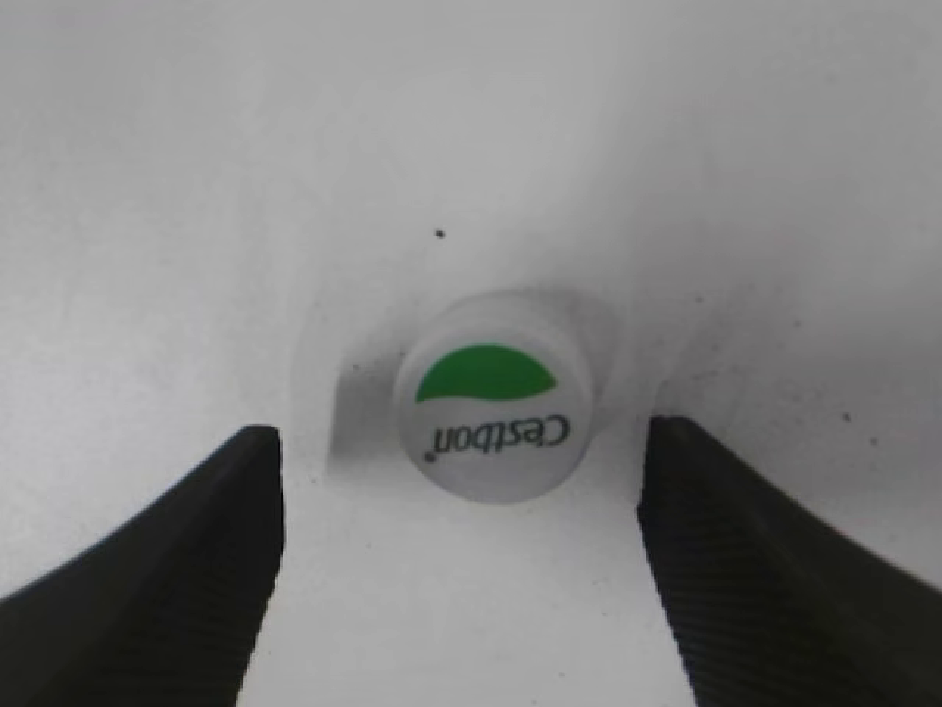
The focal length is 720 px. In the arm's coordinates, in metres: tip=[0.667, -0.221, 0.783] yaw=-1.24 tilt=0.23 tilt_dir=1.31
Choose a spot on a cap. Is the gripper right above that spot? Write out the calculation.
Cap: pixel (496, 395)
Going straight down, the gripper lands at: (467, 478)
Error right in the image ≈ 0.006 m
Error up in the image ≈ 0.017 m
Image right, in the arm's axes = (cos(yaw), sin(yaw)) = (cos(-1.24), sin(-1.24)) = (0.325, -0.946)
Image up, in the arm's axes = (-sin(yaw), cos(yaw)) = (0.946, 0.325)
Move = error right * image right + error up * image up = 0.006 * (0.325, -0.946) + 0.017 * (0.946, 0.325) = (0.018, 0.000) m
Goal = tip + move = (0.667, -0.221) + (0.018, 0.000) = (0.685, -0.221) m
Length of the move = sqrt(0.018^2 + 0.000^2) = 0.018 m
Lined up (within 0.02 m)? 0.018 < 0.02, so yes
